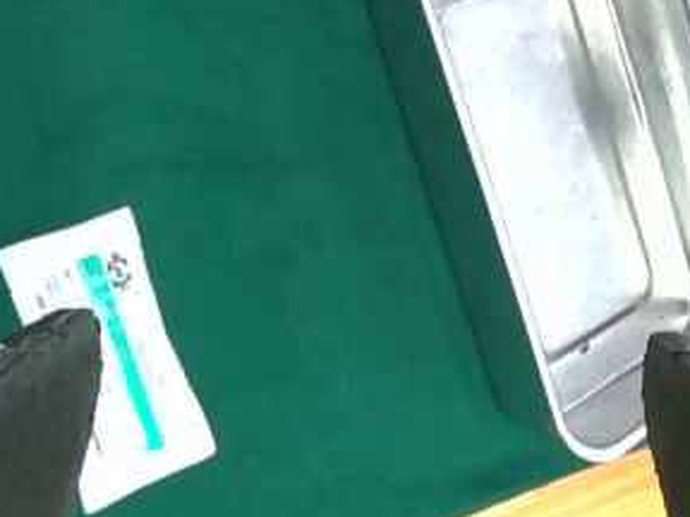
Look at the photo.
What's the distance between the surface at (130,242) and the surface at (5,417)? approx 0.219 m
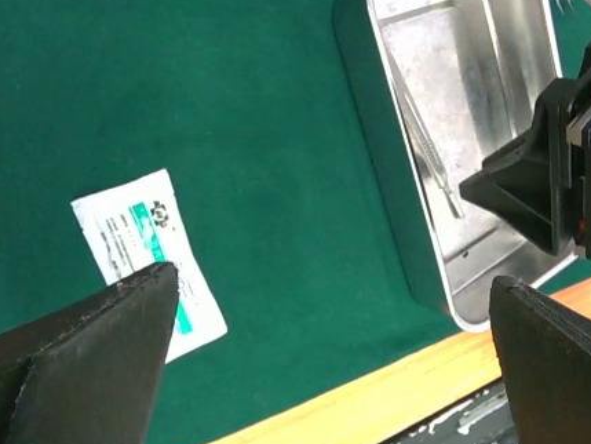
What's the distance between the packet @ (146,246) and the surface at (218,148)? approx 0.063 m
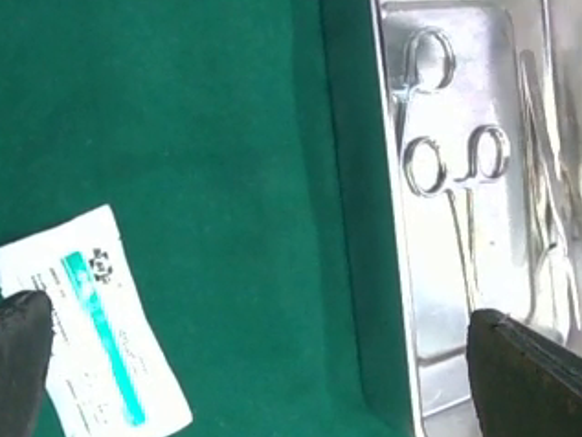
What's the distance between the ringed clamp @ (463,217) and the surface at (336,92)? approx 0.098 m
